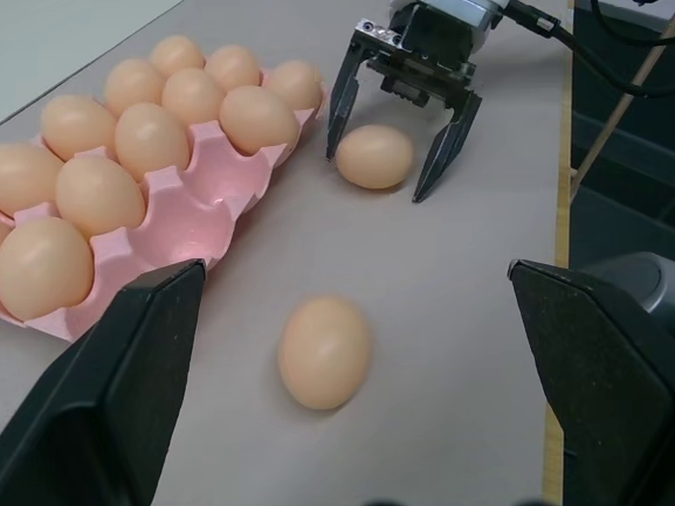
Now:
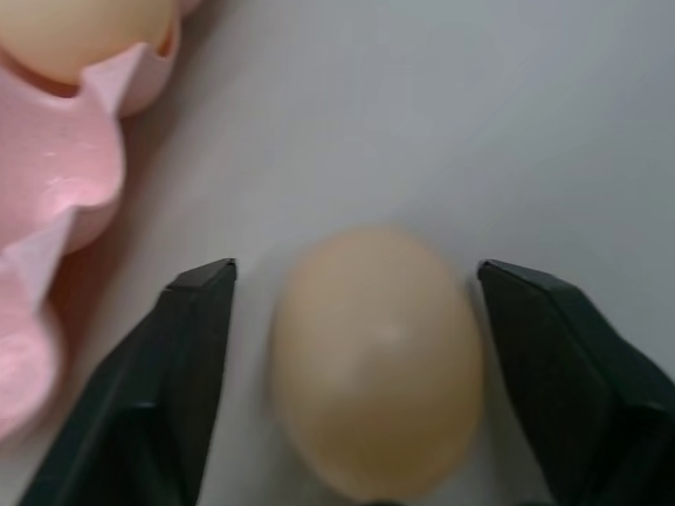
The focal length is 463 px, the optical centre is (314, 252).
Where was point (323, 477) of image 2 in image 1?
[290, 395]
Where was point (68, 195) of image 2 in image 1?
[188, 251]
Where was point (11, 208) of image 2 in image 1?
[167, 250]
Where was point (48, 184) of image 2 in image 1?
[185, 243]
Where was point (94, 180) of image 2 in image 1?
[209, 247]
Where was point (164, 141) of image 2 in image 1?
[242, 236]
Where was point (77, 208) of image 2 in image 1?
[212, 258]
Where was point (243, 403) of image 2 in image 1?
[259, 364]
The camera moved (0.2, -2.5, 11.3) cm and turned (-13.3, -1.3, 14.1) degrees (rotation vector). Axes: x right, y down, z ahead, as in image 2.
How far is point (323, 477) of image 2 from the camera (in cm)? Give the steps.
Match in image 1: (290, 395)
Lens distortion: small
Corrected for the turn = (290, 395) rotated by (13.3, 1.3, -14.1) degrees = (322, 284)
Disparity in y = 284 - 477 = -193 px
Pixels from centre = 284 - 252 = 32 px
Depth = (focal length * move down - pixels from centre * move ahead) / disparity = (463 * (-2.5) - 32 * 11.3) / (-193) = (-1157.5 - 361.6) / (-193) = -1519.1 / (-193) = 7.9 cm
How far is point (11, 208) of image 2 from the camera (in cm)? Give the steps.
Match in image 1: (167, 250)
Lens distortion: small
Corrected for the turn = (167, 250) rotated by (13.3, 1.3, -14.1) degrees = (166, 178)
Disparity in x = 166 - 11 = 155 px
Pixels from centre = 166 - 314 = -148 px
Depth = (focal length * move right - pixels from centre * move ahead) / disparity = (463 * 0.2 - (-148) * 11.3) / 155 = (92.6 - (-1672.4)) / 155 = 1765 / 155 = 11.4 cm
